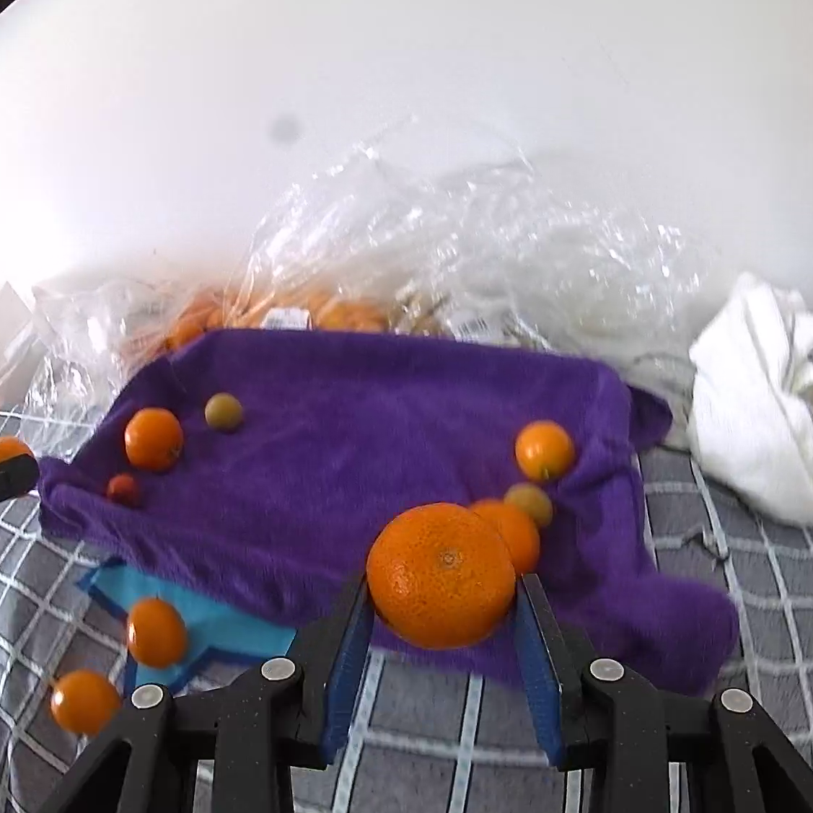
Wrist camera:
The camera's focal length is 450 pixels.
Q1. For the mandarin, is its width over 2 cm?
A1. yes

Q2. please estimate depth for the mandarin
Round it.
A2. 11 cm

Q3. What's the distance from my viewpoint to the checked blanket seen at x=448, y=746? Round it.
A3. 15 cm

